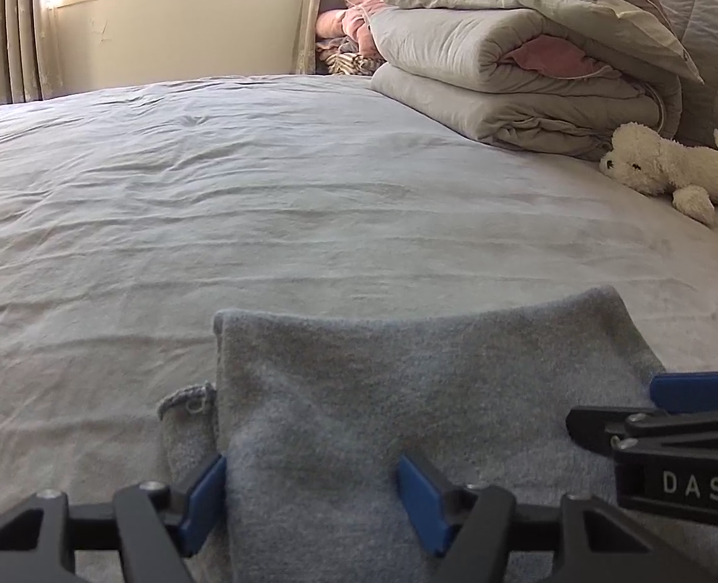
- What distance separates pixel x=713, y=367 from the camera?
- Close to 27.1 centimetres.
- camera to pixel x=158, y=288 distance pls
- Approximately 27.7 centimetres.
- So is pixel x=117, y=523 further from the camera than 13 centimetres, would you say? Return a boolean.
- false
- Looking at this photo, would you say pixel x=500, y=23 is nearer to the camera than pixel x=296, y=30? Return a boolean.
- true
